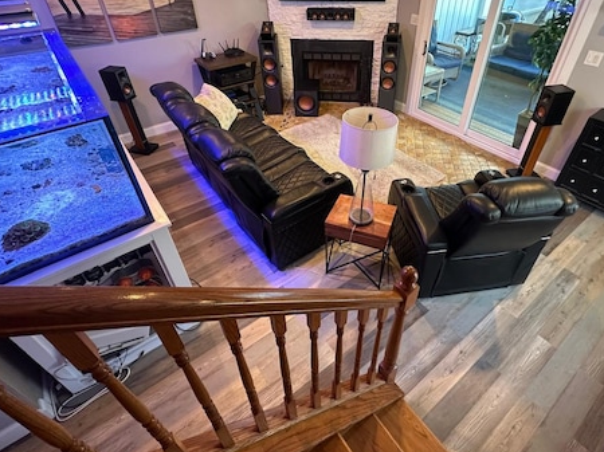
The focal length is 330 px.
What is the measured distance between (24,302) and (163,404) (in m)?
1.83

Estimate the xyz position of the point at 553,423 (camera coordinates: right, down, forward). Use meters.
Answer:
(1.45, 1.11, 1.91)

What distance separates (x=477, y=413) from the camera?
6.49 ft

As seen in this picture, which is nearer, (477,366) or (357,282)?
(477,366)

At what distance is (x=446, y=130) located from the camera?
166 inches

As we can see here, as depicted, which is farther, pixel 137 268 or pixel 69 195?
pixel 137 268

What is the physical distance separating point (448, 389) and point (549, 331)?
0.88 m

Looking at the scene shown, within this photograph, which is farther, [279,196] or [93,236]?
[279,196]

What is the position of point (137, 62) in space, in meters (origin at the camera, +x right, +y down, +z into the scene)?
(-1.90, -1.94, 3.88)

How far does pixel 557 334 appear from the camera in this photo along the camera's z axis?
7.36ft

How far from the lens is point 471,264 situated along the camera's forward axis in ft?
7.46

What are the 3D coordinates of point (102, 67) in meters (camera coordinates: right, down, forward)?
(-2.18, -1.78, 3.71)

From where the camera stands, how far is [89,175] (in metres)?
1.66

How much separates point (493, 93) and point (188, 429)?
16.8 feet

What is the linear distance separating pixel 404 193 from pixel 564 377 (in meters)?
1.52

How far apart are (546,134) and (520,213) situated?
2011mm

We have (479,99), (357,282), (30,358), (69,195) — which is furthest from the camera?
(479,99)

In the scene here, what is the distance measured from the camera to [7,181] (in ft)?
4.96

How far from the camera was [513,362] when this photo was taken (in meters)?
2.15

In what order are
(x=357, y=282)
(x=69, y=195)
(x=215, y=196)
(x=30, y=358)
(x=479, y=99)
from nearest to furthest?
(x=69, y=195)
(x=30, y=358)
(x=357, y=282)
(x=215, y=196)
(x=479, y=99)

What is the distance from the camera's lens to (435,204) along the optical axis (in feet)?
8.50

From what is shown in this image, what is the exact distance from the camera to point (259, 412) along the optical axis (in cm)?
120

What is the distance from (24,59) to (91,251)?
1314mm
